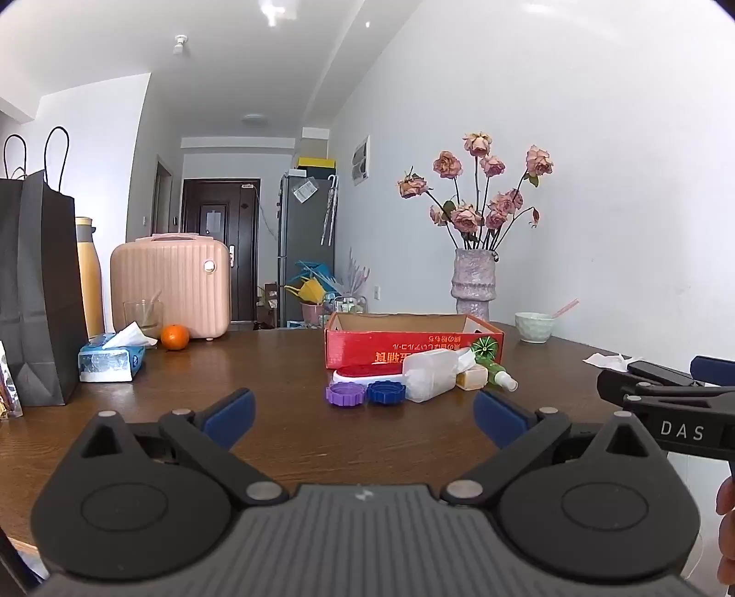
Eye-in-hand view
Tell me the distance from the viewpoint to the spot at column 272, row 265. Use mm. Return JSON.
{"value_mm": 4962}
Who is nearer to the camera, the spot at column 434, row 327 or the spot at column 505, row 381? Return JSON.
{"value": "spot at column 505, row 381"}
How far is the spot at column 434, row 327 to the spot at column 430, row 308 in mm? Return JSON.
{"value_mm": 869}
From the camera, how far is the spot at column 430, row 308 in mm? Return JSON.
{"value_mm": 1676}
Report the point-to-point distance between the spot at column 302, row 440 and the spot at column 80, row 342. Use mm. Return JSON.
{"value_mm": 443}
